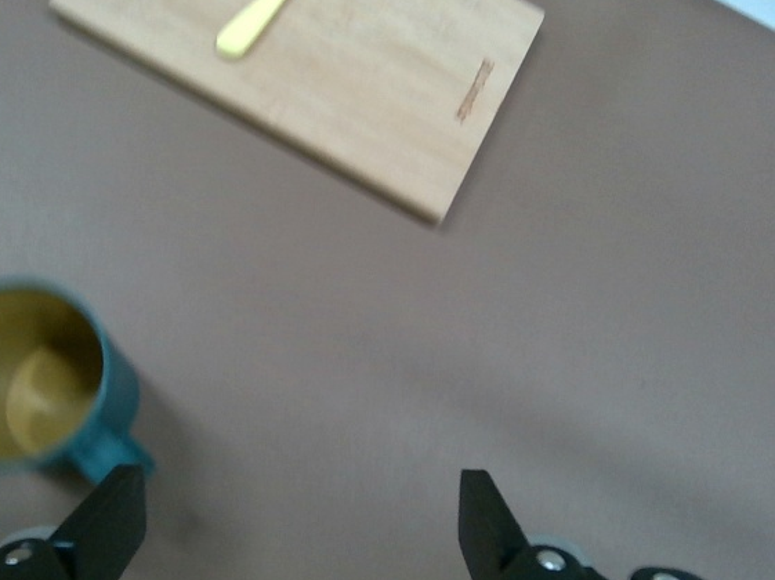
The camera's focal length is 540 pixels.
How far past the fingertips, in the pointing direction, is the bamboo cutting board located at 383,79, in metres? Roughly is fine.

0.27 metres

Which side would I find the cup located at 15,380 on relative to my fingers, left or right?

left

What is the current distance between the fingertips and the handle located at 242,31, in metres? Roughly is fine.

0.36 metres

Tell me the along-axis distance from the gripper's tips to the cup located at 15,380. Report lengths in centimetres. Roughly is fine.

15 centimetres

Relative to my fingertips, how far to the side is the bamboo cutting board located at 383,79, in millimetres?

46 millimetres right

